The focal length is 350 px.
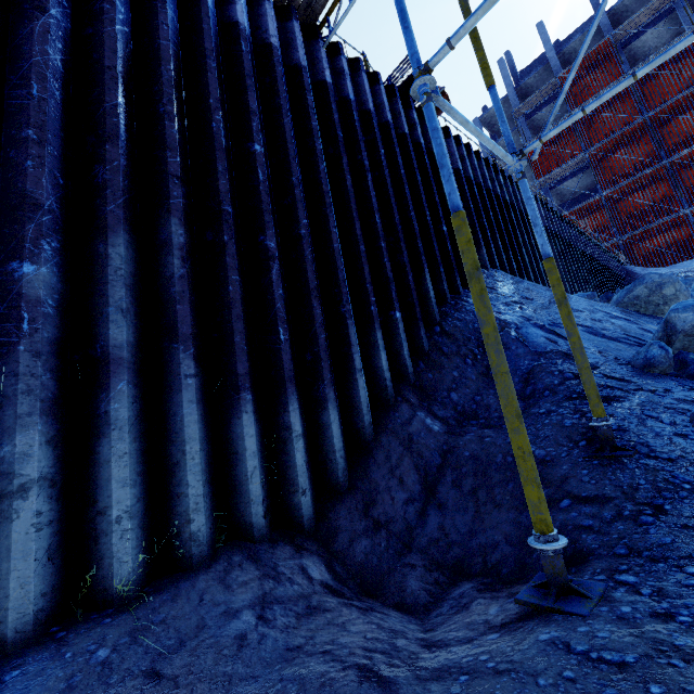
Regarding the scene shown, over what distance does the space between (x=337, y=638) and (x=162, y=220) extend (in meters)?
3.51

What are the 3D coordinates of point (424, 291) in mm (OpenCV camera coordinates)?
(1308, -942, 5855)

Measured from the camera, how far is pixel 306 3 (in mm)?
5625

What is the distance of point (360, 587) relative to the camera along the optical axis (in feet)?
9.04

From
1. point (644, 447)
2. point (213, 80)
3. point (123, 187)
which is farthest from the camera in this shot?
point (213, 80)

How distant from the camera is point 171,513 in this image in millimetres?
2695

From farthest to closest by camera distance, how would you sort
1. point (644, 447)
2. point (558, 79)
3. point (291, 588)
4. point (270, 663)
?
point (558, 79) > point (644, 447) > point (291, 588) > point (270, 663)

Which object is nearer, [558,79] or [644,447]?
[644,447]

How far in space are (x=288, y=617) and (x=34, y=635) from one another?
148cm

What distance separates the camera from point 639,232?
2655cm

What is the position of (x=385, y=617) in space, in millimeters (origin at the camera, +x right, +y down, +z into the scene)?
(240, 1686, 2162)

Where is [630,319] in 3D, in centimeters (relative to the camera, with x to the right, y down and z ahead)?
(513, -50, 628)

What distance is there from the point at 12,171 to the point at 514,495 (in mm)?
4712

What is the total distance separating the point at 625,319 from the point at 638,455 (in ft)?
15.6

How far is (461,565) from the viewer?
2.72 metres

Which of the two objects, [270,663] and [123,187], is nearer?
[270,663]

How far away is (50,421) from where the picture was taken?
2365 mm

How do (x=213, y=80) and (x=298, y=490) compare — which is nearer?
(x=298, y=490)

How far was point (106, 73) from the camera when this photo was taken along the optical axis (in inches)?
129

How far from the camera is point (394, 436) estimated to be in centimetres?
405

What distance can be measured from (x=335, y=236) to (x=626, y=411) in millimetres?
3752

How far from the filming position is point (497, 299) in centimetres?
639

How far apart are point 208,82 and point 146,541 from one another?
15.5 feet
